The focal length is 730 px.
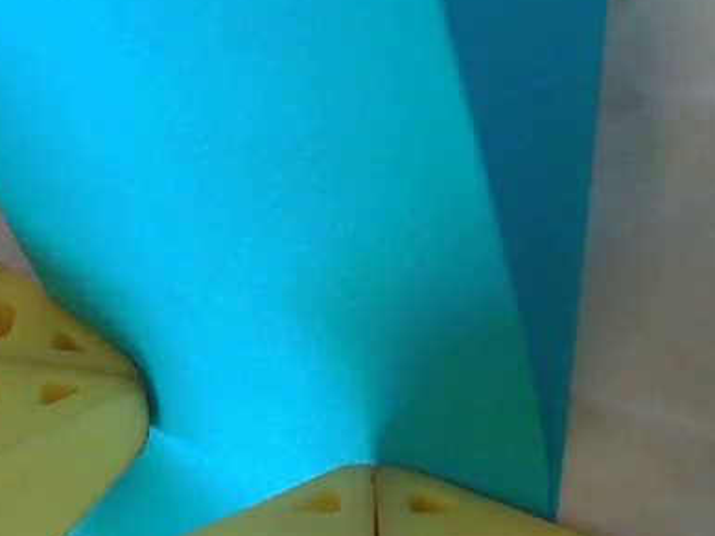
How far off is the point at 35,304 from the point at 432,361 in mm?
81

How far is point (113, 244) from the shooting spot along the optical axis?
0.11m

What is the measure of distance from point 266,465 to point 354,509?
0.04 meters

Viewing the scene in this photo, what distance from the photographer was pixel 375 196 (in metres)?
0.08

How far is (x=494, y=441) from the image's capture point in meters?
0.08

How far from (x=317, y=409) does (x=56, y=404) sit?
0.04 metres

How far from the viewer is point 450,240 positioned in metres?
0.07

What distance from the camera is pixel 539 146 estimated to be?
0.214 ft

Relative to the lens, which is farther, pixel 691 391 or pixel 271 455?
pixel 271 455

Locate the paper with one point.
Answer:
[205,58]

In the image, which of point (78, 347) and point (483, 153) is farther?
point (78, 347)

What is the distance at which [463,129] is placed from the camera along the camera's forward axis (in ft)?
0.22

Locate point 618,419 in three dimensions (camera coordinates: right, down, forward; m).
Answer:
(0.025, 0.014, 0.069)

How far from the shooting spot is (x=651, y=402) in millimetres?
66

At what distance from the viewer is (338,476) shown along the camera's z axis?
87 millimetres

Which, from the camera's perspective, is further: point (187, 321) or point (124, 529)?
point (124, 529)

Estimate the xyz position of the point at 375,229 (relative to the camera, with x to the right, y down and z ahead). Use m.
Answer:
(0.002, -0.004, 0.079)
